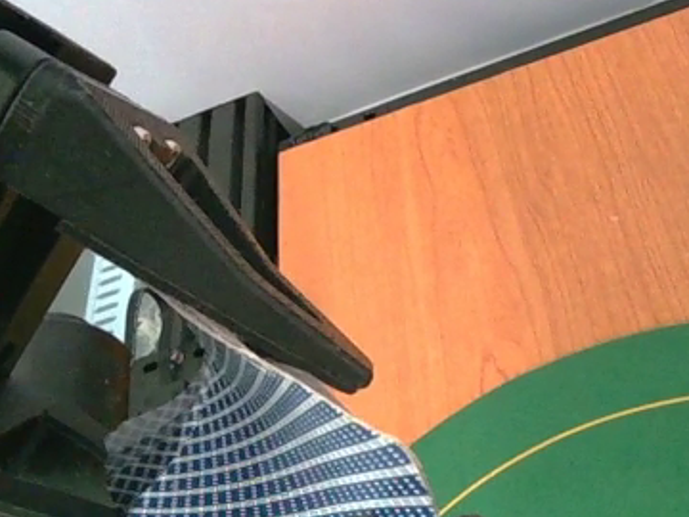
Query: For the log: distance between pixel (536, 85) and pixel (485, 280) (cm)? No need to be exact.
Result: Straight line: 14cm.
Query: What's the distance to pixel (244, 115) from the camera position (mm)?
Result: About 565mm from the camera.
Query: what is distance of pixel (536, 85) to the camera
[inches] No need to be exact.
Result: 18in, roughly.
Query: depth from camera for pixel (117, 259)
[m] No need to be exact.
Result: Its depth is about 0.13m.
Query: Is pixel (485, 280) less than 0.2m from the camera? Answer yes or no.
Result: no
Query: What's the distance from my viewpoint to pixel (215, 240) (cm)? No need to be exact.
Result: I'd say 13cm.
